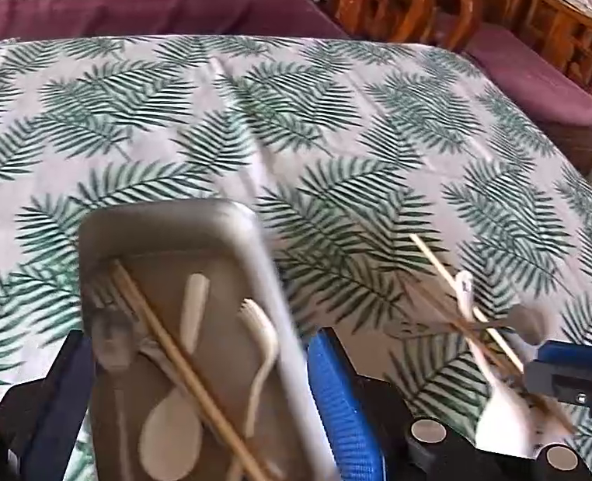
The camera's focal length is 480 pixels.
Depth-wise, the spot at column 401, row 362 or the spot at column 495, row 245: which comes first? That's the spot at column 401, row 362.
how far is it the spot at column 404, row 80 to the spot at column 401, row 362 I'd say 18.7 inches.
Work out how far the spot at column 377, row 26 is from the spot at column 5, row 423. Straight line: 41.2 inches.
